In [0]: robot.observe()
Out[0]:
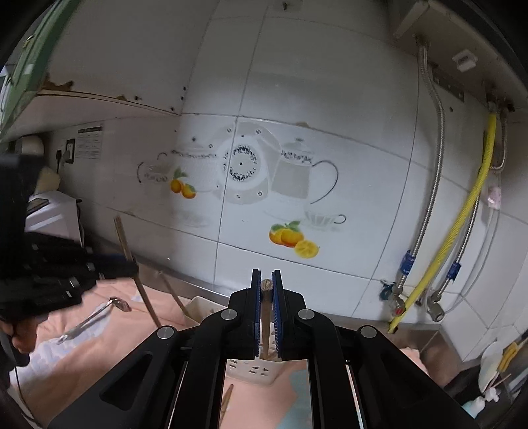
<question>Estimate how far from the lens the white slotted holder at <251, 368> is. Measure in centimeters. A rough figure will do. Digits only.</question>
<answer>30</answer>
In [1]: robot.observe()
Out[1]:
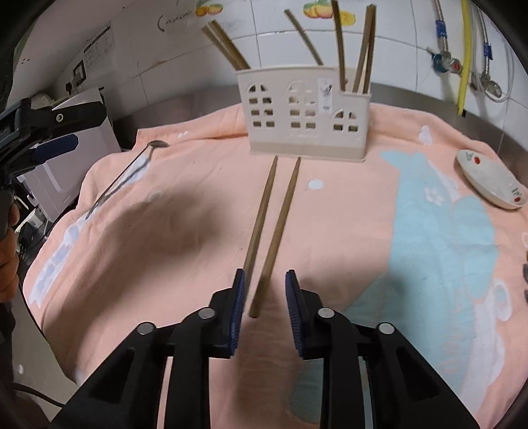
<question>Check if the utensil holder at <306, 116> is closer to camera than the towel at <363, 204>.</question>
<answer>nope</answer>
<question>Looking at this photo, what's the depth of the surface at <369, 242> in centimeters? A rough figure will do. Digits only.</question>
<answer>17</answer>
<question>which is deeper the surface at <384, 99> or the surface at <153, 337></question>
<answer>surface at <384, 99></answer>
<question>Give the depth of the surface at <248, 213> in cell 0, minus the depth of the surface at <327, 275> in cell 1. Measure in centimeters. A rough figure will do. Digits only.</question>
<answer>22</answer>
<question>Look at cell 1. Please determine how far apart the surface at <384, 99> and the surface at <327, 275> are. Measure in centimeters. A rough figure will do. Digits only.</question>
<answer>37</answer>
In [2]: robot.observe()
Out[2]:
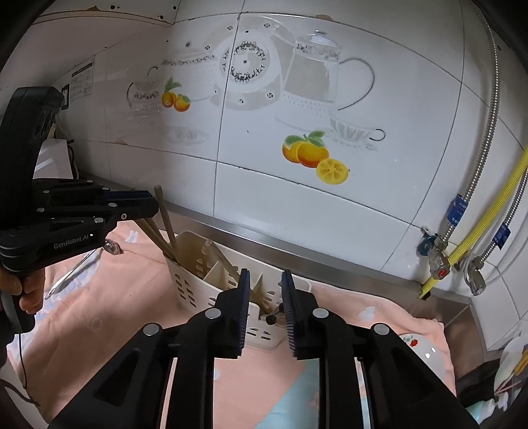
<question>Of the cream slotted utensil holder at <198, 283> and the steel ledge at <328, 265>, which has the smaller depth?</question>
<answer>cream slotted utensil holder</answer>
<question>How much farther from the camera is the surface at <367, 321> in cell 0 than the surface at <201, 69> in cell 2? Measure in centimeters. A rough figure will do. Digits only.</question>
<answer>17</answer>
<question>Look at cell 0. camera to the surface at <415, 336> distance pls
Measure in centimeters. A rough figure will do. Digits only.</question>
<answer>37</answer>
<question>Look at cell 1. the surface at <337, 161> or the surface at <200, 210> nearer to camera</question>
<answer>surface at <200, 210></answer>
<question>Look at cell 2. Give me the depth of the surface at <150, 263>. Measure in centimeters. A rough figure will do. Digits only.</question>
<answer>38</answer>
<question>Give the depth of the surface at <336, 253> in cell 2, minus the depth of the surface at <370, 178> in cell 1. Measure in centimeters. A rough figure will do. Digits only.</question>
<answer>9</answer>
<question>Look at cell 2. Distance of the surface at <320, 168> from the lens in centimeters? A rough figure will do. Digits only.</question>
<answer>27</answer>
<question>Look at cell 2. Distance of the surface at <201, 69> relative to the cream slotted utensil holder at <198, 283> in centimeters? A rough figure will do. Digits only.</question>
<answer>31</answer>
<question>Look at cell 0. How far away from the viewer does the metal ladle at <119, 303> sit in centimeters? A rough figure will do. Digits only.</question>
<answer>38</answer>
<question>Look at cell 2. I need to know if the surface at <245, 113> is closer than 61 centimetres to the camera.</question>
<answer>yep</answer>
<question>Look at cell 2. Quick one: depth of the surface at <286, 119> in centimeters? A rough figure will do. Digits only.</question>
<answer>25</answer>
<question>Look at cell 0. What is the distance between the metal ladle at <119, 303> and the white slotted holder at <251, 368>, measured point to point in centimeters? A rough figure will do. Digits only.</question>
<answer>35</answer>
